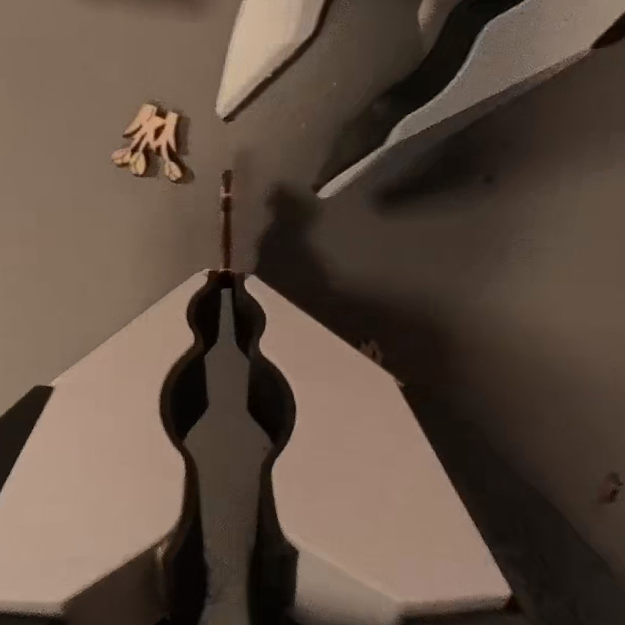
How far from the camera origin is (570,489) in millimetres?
174

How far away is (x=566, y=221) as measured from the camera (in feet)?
0.597

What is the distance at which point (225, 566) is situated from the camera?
15.2 cm

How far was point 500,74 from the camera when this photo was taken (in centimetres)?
13.2

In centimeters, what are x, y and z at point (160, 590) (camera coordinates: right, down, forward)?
(-1.9, 3.3, 6.6)

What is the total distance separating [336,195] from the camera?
0.169m

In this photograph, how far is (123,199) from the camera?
156 millimetres

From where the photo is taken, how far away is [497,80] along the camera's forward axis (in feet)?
0.435

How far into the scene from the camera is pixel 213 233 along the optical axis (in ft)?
0.526

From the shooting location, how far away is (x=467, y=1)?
13.5 cm
